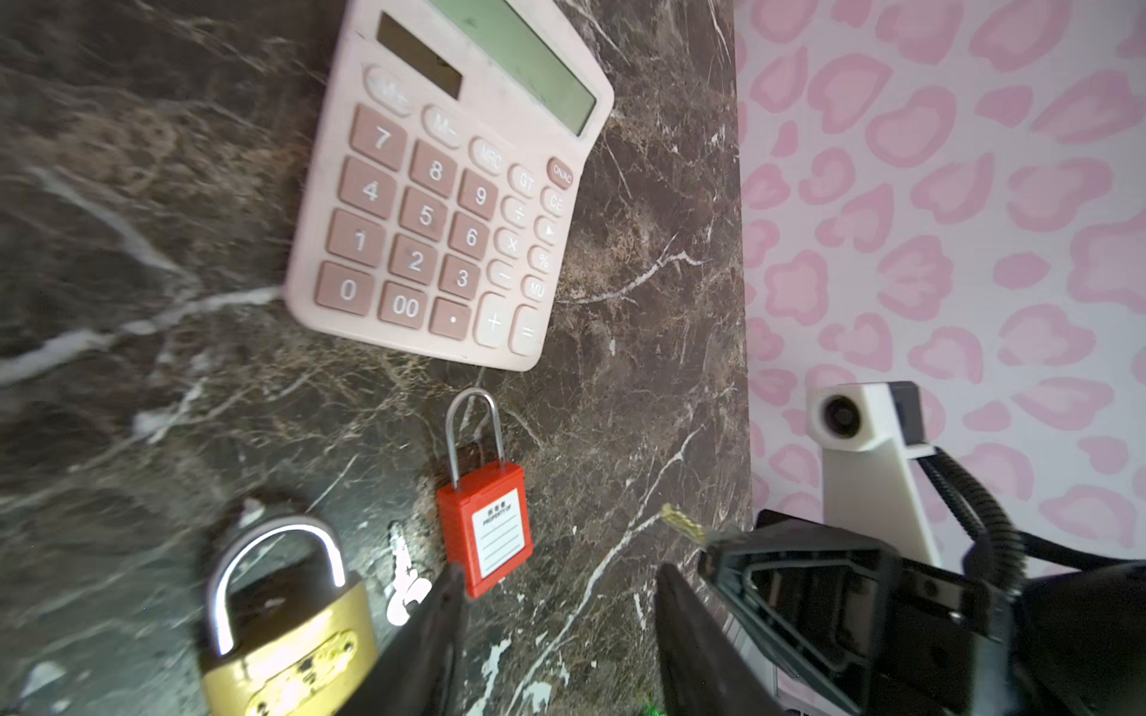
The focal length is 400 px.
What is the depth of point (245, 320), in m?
0.133
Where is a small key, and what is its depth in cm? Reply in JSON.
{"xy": [403, 598], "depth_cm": 17.7}
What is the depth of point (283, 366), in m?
0.141
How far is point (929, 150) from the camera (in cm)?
42.1
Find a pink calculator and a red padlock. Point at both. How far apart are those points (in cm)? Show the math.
Pink calculator: pixel (467, 105), depth ≈ 16.3 cm
Red padlock: pixel (483, 511), depth ≈ 18.4 cm
Difference across the image ≈ 16.1 cm
Depth difference = 18.4 - 16.3 = 2.1 cm
Straight-line distance = √(difference across the image² + depth difference²) = √(16.1² + 2.1²) = 16.2 cm
